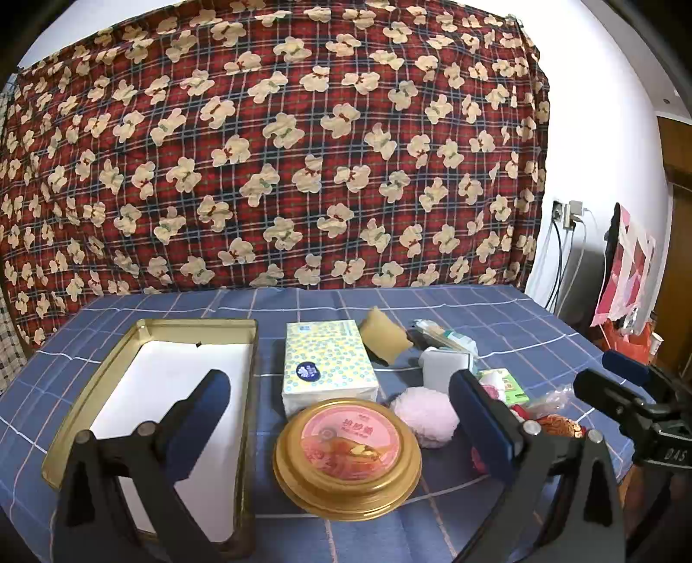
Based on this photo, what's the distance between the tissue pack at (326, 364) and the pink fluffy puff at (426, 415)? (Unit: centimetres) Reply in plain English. Straight-line distance, the tissue pack at (326, 364) to the pink fluffy puff at (426, 415): 11.2 cm.
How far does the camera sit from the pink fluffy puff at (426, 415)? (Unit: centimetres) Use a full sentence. Looking through the camera, the pink fluffy puff at (426, 415) is about 22.2 cm away.
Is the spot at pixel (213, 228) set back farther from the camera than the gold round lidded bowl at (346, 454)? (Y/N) Y
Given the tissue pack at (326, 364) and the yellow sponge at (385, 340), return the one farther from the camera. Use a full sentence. Of the tissue pack at (326, 364) and the yellow sponge at (385, 340), the more remote from the camera is the yellow sponge.
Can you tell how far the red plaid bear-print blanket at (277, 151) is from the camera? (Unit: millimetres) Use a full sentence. The red plaid bear-print blanket at (277, 151) has a depth from the camera of 426 mm.
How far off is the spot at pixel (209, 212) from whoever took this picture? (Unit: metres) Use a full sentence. The spot at pixel (209, 212) lies at roughly 0.447 m from the camera.
